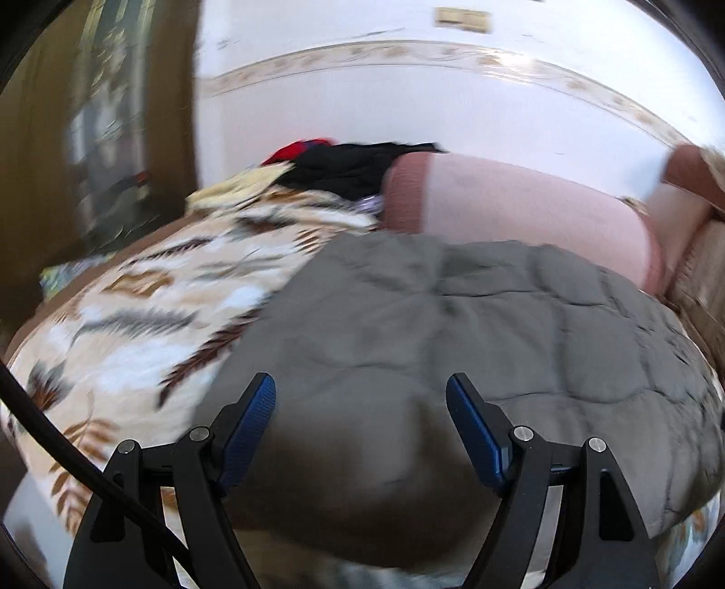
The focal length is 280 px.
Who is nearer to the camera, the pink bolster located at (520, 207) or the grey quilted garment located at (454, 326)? grey quilted garment
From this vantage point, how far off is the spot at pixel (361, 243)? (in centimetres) 28.2
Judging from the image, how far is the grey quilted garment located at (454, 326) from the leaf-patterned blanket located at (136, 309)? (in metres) 0.429
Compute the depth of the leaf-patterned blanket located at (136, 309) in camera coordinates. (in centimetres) 32.3
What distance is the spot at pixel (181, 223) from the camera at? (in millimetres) 621
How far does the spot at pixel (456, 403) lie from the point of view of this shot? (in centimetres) 9.5
